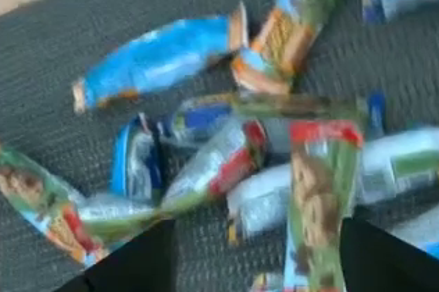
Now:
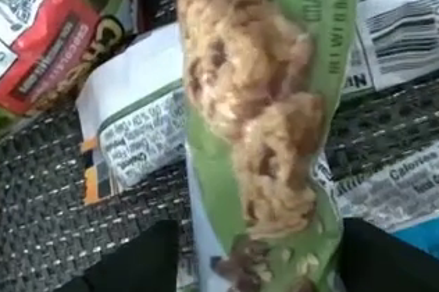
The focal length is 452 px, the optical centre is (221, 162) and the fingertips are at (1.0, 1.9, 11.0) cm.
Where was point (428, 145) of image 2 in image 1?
[390, 228]
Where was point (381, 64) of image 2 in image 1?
[367, 192]
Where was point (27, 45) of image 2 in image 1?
[225, 167]
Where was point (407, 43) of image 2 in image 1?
[376, 184]
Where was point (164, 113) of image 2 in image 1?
[272, 201]
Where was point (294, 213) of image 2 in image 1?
[324, 239]
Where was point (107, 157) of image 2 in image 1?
[243, 220]
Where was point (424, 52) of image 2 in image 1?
[382, 189]
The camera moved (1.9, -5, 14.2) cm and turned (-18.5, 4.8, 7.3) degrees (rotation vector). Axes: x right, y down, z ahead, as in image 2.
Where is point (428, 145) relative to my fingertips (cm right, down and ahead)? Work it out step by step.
Match in image 1: (390, 228)
Lens distortion: small
Corrected for the turn = (390, 228) rotated by (18.5, -4.8, -7.3) degrees = (347, 62)
Shift in y = 62 − 145 = -83 px
Pixels from centre = 62 − 162 = -100 px
Depth = (focal length × move down − pixels from centre × move ahead) / shift = (452 × (-5) − (-100) × 14.2) / (-83) = (-2260 − (-1420)) / (-83) = -840 / (-83) = 10.1 cm
Right of the camera = (x − centre x) × depth / focal length = (428 − 221) × 10.1 / 452 = 4.6 cm
Down from the camera = (y − centre y) × depth / focal length = (145 − 162) × 10.1 / 452 = -0.4 cm
From the fingertips = (right, down, depth) − fingertips = (4.6, -0.4, 10.1) − (1.0, 1.9, 11.0) = (3.6, -2.3, -0.9) cm
If I closed now, would that point be between the fingertips? no
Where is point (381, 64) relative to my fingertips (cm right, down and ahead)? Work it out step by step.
Match in image 1: (367, 192)
Lens distortion: small
Corrected for the turn = (367, 192) rotated by (18.5, -4.8, -7.3) degrees = (324, 28)
Shift in x = 324 − 381 = -57 px
Pixels from centre = 324 − 221 = 103 px
Depth = (focal length × move right − pixels from centre × move ahead) / shift = (452 × 1.9 − 103 × 14.2) / (-57) = (858.8 − 1462.6) / (-57) = -603.8 / (-57) = 10.6 cm
Right of the camera = (x − centre x) × depth / focal length = (381 − 221) × 10.6 / 452 = 3.8 cm
Down from the camera = (y − centre y) × depth / focal length = (64 − 162) × 10.6 / 452 = -2.3 cm
From the fingertips = (right, down, depth) − fingertips = (3.8, -2.3, 10.6) − (1.0, 1.9, 11.0) = (2.8, -4.2, -0.4) cm
If I closed now, would that point be between the fingertips? no
